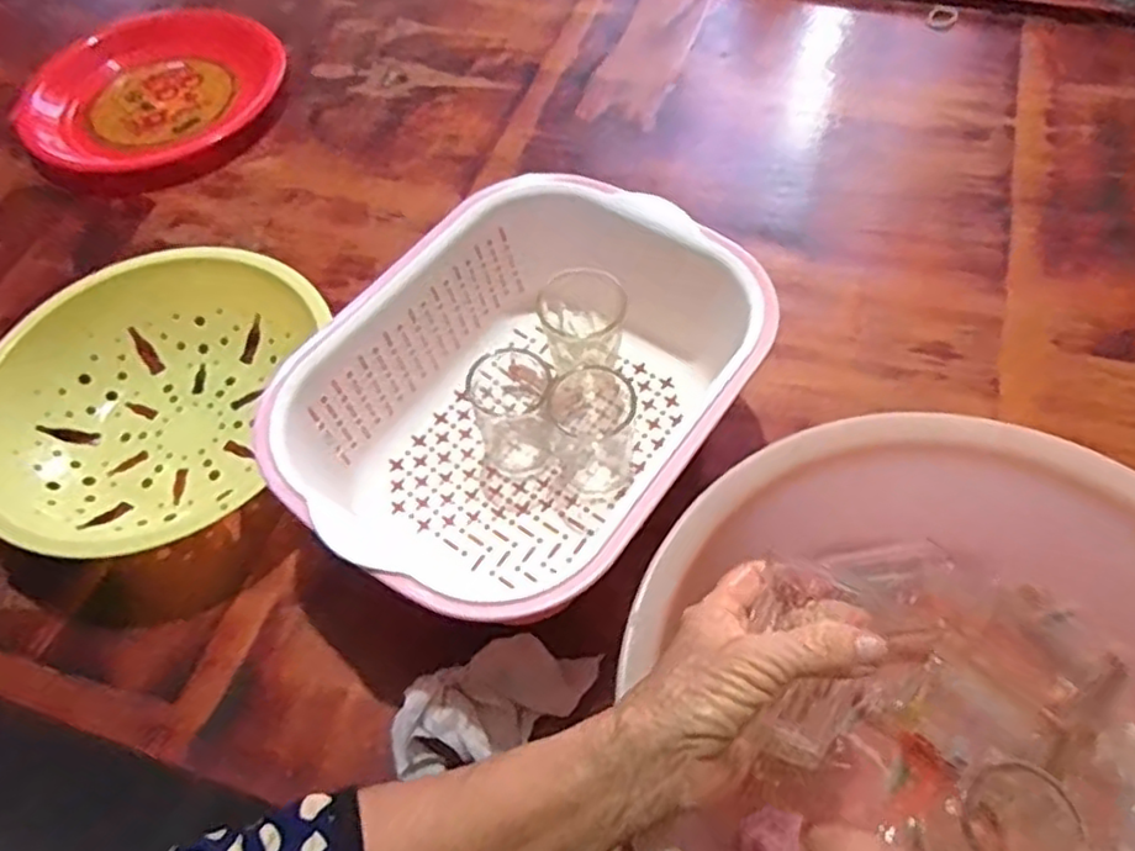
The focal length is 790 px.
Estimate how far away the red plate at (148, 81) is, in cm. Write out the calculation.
Edge pixels: (22, 144), (282, 41)
Physical size ≈ 28.9 cm
Size in pixels = √((282 - 22)² + (144 - 41)²) = 280 px
Distance = focal length · physical size / size in pixels = 790 · 28.9 / 280 = 81.5 cm
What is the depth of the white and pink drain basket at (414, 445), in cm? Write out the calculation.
Edge pixels: (659, 196), (374, 574)
Physical size ≈ 31.4 cm
Size in pixels = √((659 - 374)² + (574 - 196)²) = 473 px
Distance = focal length · physical size / size in pixels = 790 · 31.4 / 473 = 52.4 cm
